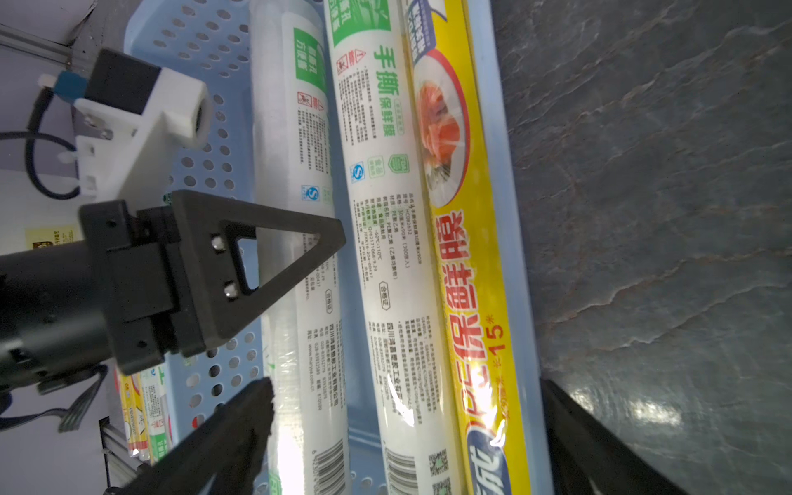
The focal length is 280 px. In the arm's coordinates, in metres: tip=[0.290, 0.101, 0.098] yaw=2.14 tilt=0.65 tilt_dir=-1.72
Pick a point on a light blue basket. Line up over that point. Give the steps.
Light blue basket: at (188, 36)
Spot straight below the gripper: (448, 346)
Offset right in the picture: about -0.198 m
Offset up in the picture: about 0.185 m
Picture right, in the arm's axes = (cos(yaw), sin(yaw)) = (cos(2.14), sin(2.14)) = (-0.539, 0.842)
Picture up, in the arm's axes = (-sin(yaw), cos(yaw)) = (-0.842, -0.539)
Move = offset right * picture right + offset up * picture up = -0.198 * (-0.539, 0.842) + 0.185 * (-0.842, -0.539) = (-0.049, -0.266) m
New position = tip + move = (0.290, 0.101) + (-0.049, -0.266) = (0.241, -0.165) m
Length of the move = sqrt((-0.049)^2 + (-0.266)^2) = 0.270 m
Lined up before the move (within 0.02 m)? 0.270 >= 0.02, so no
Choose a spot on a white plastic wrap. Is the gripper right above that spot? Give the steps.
White plastic wrap: at (301, 324)
Spot straight below the gripper: (448, 346)
Offset right in the picture: about -0.073 m
Offset up in the picture: about 0.005 m
Picture right, in the arm's axes = (cos(yaw), sin(yaw)) = (cos(2.14), sin(2.14)) = (-0.539, 0.842)
Picture up, in the arm's axes = (-sin(yaw), cos(yaw)) = (-0.842, -0.539)
Move = offset right * picture right + offset up * picture up = -0.073 * (-0.539, 0.842) + 0.005 * (-0.842, -0.539) = (0.035, -0.064) m
New position = tip + move = (0.290, 0.101) + (0.035, -0.064) = (0.325, 0.037) m
Length of the move = sqrt(0.035^2 + (-0.064)^2) = 0.073 m
Lined up (within 0.02 m)? 0.073 >= 0.02, so no
